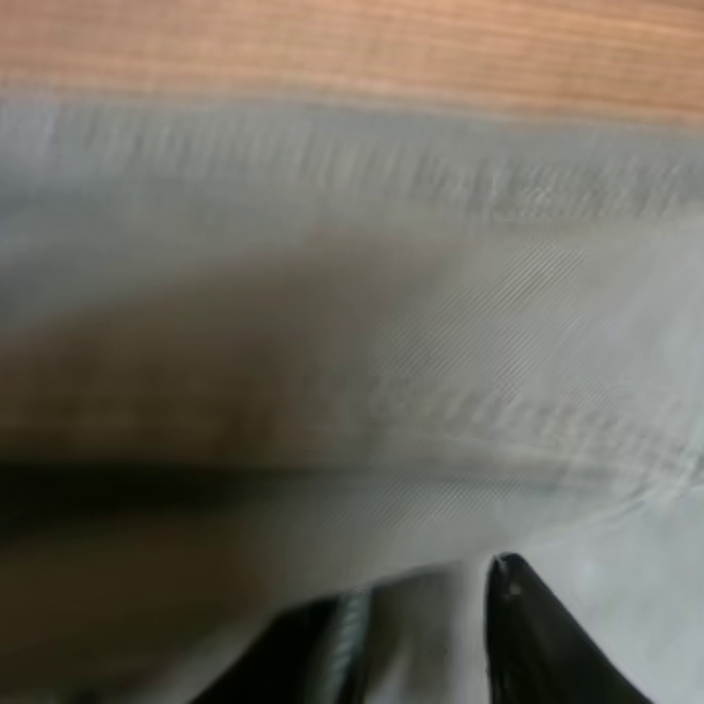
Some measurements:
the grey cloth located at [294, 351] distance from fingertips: 6.9 cm
